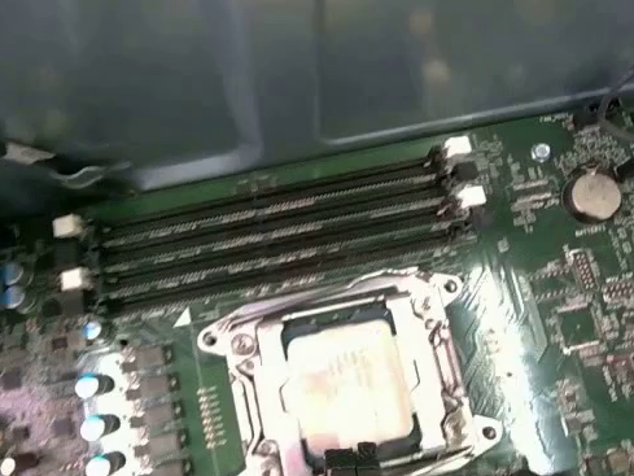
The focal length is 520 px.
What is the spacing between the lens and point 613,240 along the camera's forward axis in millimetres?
205

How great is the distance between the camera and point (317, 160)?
0.690ft

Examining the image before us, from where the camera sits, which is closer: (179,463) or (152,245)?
(179,463)

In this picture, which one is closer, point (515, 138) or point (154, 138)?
point (154, 138)

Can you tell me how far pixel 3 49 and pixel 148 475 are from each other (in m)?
0.141

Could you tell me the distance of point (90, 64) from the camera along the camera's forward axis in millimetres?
134

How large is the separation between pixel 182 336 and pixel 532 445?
0.137 m

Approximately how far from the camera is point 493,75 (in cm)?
18.1

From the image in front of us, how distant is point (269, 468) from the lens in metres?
0.178

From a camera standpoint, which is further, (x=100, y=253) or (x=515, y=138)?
(x=515, y=138)

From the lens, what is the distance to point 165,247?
19.8cm

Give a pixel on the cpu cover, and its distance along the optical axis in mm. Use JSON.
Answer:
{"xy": [253, 367], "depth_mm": 188}

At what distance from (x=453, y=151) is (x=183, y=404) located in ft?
0.450

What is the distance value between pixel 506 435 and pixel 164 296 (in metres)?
0.138

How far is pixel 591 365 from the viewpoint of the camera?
7.58 inches

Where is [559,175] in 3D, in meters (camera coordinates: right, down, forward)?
(0.100, -0.026, 0.211)

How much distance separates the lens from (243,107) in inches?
6.64

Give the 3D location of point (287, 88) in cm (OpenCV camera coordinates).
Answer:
(-0.9, -4.6, 16.3)
